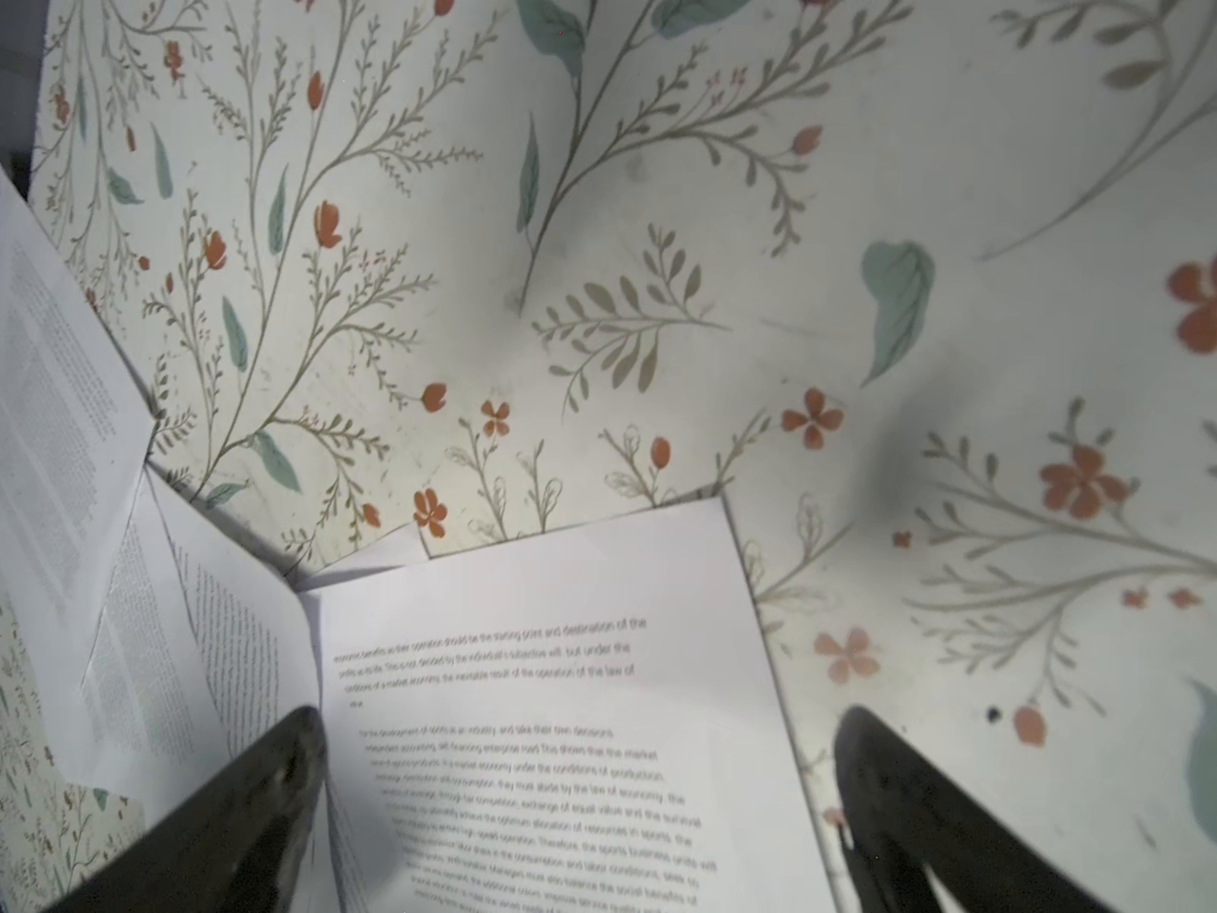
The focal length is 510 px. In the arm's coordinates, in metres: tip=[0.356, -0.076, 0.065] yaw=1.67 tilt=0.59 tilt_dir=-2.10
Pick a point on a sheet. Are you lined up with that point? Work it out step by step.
Sheet: at (565, 765)
Spot straight below the gripper: (672, 610)
Error right in the picture ≈ -0.037 m
Error up in the picture ≈ -0.061 m
Picture right, in the arm's axes = (cos(yaw), sin(yaw)) = (cos(1.67), sin(1.67)) = (-0.099, 0.995)
Picture up, in the arm's axes = (-sin(yaw), cos(yaw)) = (-0.995, -0.099)
Move = error right × picture right + error up × picture up = -0.037 × (-0.099, 0.995) + (-0.061) × (-0.995, -0.099) = (0.064, -0.031) m
Goal = tip + move = (0.356, -0.076) + (0.064, -0.031) = (0.420, -0.107) m
Length of the move = √(0.064² + (-0.031)²) = 0.071 m
Lined up (within 0.02 m)? 0.071 ≥ 0.02, so no
